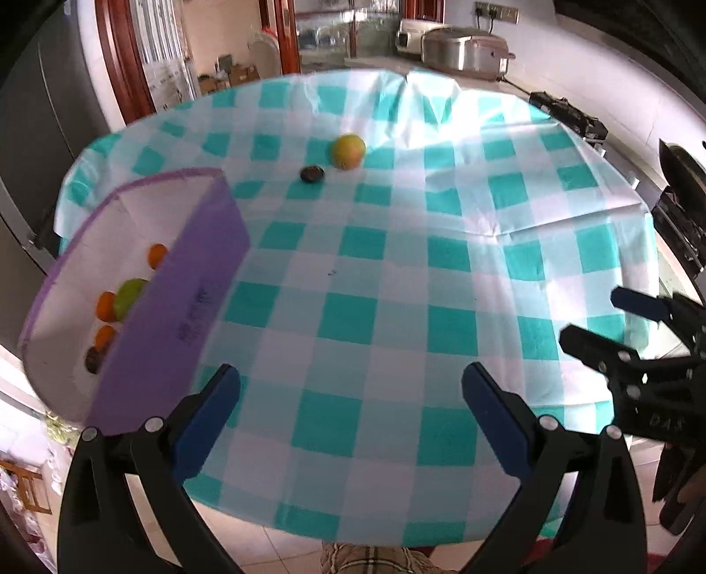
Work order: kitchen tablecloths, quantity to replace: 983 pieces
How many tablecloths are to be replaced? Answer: 983 pieces
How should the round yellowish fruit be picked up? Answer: Gently, without squeezing hard
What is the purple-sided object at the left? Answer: An open storage box
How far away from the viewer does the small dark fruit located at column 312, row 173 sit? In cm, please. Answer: Approx. 42.7 centimetres.
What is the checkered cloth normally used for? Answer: Covering a table
